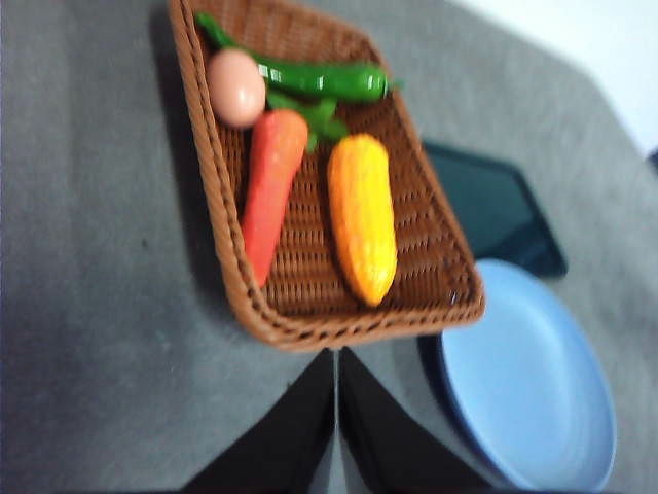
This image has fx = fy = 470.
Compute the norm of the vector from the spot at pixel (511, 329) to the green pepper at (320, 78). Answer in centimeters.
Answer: ~28.7 cm.
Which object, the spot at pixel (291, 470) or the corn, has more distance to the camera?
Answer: The corn.
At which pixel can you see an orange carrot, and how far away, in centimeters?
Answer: (269, 189), 30.7 cm
